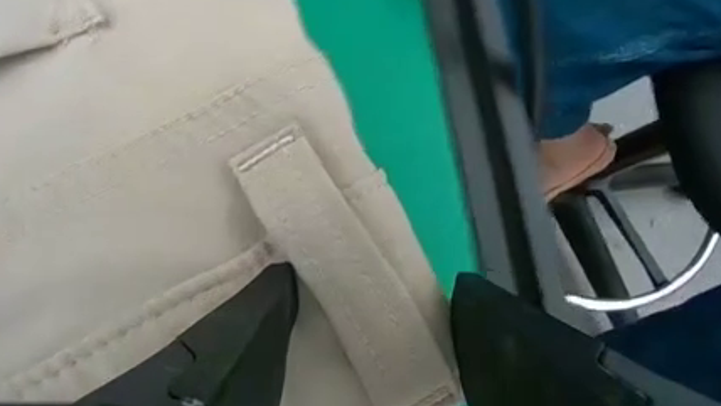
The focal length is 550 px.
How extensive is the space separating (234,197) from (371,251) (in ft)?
0.099

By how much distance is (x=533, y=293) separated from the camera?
0.118 m

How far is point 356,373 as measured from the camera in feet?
0.354

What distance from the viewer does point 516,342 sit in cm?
7.9

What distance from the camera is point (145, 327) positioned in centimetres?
10.3

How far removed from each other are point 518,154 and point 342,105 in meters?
0.039

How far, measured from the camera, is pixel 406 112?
0.120 m

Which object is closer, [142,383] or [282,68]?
[142,383]

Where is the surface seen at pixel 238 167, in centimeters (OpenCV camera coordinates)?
(-2.5, -0.7, 11.0)

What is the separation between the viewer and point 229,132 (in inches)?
4.42

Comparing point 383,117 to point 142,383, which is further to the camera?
point 383,117

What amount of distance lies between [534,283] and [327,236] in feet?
0.147

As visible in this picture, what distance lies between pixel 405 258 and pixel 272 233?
0.028 m

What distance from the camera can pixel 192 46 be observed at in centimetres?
11.6

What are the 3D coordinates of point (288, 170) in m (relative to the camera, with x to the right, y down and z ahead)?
(-0.015, -0.007, 0.111)

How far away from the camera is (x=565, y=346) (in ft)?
0.247

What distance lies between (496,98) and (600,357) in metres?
0.065

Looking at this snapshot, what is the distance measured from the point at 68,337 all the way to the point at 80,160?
3.5 centimetres

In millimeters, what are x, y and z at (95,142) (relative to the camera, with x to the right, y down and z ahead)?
(-55, -13, 107)

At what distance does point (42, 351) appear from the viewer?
0.098 metres

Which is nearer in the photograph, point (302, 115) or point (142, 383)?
point (142, 383)
